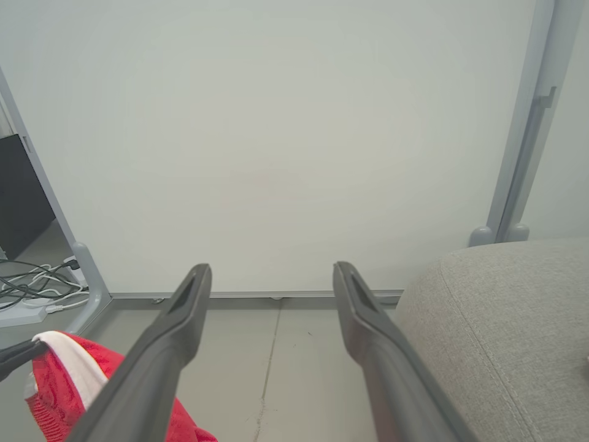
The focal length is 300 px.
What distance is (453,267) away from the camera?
375 millimetres

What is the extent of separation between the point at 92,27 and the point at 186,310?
643 millimetres

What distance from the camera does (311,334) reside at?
28.11 inches

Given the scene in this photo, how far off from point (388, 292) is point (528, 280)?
45.1cm

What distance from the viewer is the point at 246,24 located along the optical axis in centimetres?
49.8

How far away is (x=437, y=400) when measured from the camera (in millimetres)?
63

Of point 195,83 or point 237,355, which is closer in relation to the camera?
point 195,83

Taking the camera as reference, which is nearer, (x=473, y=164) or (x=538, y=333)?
(x=538, y=333)

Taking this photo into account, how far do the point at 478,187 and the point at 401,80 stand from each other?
26.5 cm

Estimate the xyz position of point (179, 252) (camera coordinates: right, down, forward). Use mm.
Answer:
(-282, 76, 719)

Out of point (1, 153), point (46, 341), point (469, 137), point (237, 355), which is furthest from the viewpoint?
point (1, 153)

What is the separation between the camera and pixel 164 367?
6.8 centimetres

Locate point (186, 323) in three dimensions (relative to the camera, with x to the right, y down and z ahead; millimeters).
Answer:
(-29, 28, 79)

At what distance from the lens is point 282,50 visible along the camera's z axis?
51.7 cm

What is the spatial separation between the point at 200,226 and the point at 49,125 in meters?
0.374

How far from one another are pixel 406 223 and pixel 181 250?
51.7 cm

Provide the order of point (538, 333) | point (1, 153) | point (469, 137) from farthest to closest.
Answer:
1. point (1, 153)
2. point (469, 137)
3. point (538, 333)

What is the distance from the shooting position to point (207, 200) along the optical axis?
651 mm

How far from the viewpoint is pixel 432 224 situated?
0.666 m

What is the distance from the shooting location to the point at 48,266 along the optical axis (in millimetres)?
1101

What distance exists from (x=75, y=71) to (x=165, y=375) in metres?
0.679

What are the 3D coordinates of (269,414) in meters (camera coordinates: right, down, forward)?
(-0.046, 0.352, 0.548)

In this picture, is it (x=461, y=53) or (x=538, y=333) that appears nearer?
(x=538, y=333)
